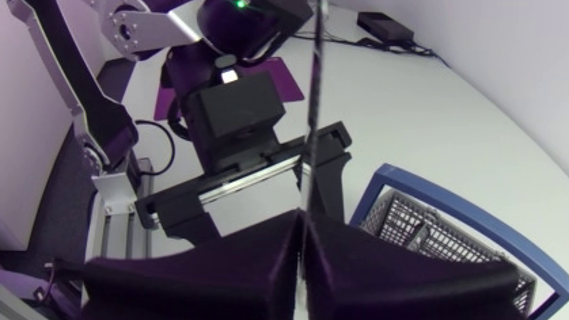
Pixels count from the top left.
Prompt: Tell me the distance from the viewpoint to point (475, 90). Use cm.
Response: Maybe 78.5 centimeters.

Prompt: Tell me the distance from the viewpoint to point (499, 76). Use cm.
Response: Maybe 70.0 centimeters.

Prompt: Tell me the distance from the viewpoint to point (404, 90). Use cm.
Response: Maybe 76.1 centimeters.

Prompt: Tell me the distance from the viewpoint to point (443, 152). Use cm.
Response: Maybe 57.7 centimeters.

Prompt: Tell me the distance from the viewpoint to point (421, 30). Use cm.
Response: Maybe 99.4 centimeters.

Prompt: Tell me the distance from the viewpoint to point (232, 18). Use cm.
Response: Maybe 16.6 centimeters.

